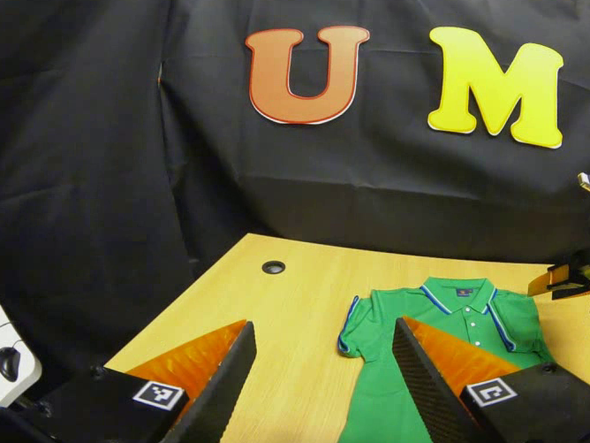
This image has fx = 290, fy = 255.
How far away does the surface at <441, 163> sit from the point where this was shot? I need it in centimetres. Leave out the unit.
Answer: 55.1
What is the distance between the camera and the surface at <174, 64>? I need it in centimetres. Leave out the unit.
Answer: 59.0
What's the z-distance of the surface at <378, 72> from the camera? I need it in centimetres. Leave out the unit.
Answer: 52.5
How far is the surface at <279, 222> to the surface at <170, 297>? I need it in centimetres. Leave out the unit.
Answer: 45.0
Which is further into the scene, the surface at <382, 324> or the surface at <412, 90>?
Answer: surface at <412, 90>
